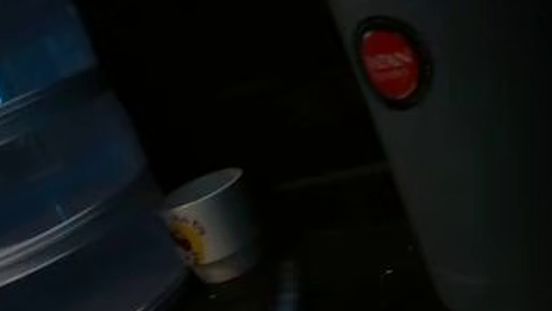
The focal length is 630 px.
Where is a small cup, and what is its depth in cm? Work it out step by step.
Location: (209, 219)
Opposite edges: (174, 238), (251, 218)
Apparent size = √((251 - 174)² + (238 - 218)²) = 80 px
True size ≈ 6.9 cm
Depth = focal length · true size / apparent size = 630 · 6.9 / 80 = 54.3 cm
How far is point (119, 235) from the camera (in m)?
0.54
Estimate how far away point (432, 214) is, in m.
0.34
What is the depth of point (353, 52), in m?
0.32
